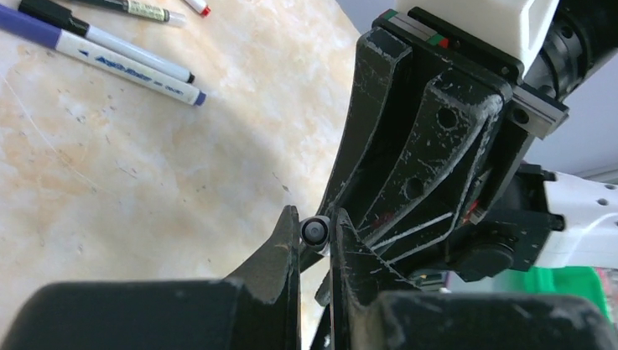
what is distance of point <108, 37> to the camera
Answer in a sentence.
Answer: I'd estimate 22.0 centimetres.
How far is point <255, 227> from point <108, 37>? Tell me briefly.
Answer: approx 15.5 centimetres
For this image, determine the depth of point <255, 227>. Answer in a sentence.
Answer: It's about 26.7 centimetres away.
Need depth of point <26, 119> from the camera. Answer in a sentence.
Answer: Point <26, 119> sits about 18.7 centimetres away.
